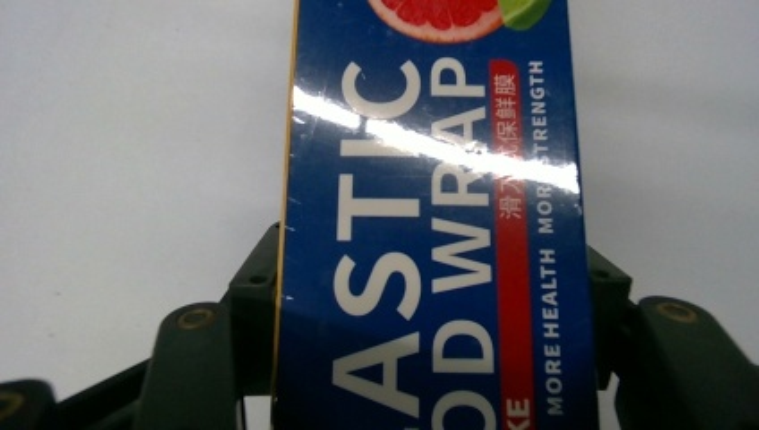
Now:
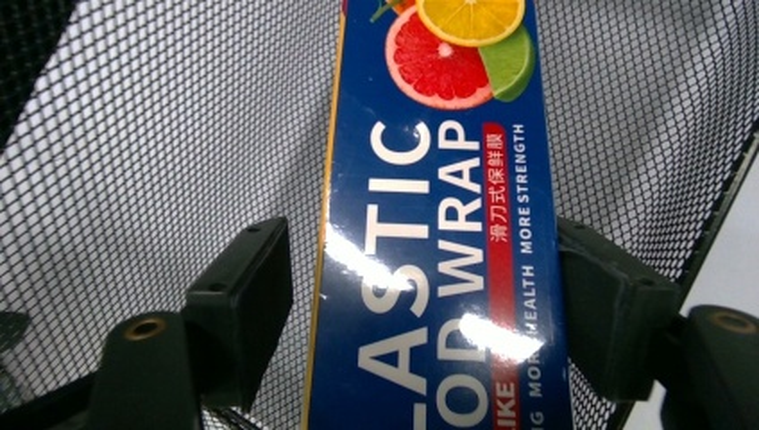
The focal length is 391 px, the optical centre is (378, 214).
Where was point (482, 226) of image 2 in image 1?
moved
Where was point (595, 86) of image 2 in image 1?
out of view
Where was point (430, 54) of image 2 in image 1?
out of view
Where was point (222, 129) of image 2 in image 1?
out of view
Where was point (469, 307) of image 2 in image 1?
moved
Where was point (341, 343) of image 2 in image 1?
moved
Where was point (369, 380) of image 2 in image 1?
moved
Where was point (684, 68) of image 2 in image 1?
out of view
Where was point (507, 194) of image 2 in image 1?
moved
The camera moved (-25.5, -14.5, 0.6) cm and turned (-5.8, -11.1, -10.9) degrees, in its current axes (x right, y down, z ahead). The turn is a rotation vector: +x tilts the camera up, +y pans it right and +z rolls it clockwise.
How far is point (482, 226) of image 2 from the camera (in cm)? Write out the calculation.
In image 1: it moved, so can't triangulate
Depth ≈ 8.4 cm
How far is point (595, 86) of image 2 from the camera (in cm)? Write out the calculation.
In image 1: out of view, so can't triangulate
Depth ≈ 18.1 cm
